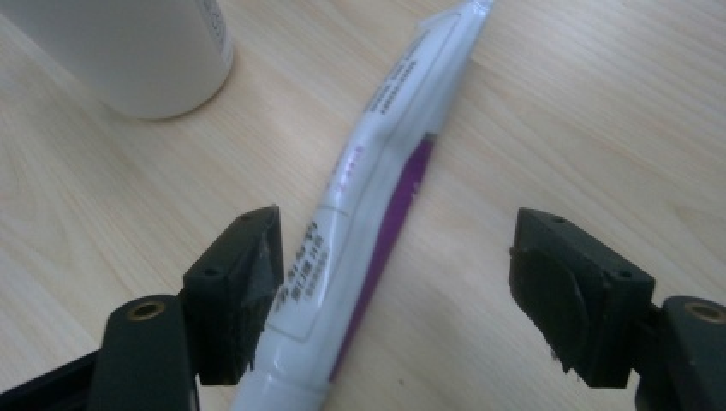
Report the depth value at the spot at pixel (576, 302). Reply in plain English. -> Somewhere near 73 mm.
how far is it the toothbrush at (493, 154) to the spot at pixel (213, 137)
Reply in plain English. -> I can't tell, because I don't see any toothbrush.
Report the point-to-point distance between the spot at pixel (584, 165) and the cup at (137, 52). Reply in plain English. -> My estimate is 189 mm.
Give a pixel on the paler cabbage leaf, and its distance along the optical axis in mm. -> This photo doesn't show any paler cabbage leaf.
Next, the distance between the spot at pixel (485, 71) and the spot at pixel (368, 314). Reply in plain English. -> About 129 mm.
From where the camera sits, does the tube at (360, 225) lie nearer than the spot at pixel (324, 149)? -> yes
